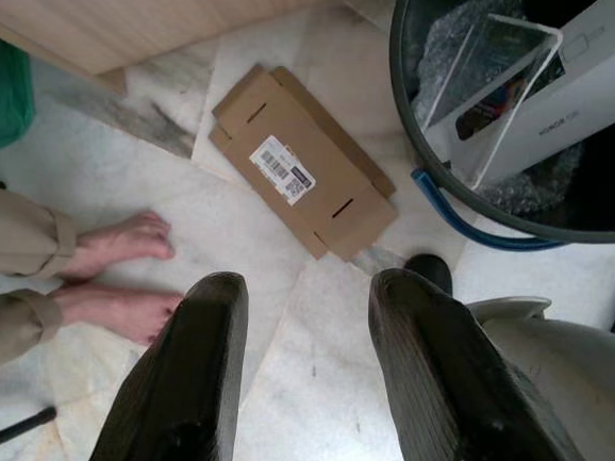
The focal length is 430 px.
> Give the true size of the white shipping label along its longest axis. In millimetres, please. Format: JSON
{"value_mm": 96}
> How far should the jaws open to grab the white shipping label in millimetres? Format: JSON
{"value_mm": 50}
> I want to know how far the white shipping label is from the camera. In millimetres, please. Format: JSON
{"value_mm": 628}
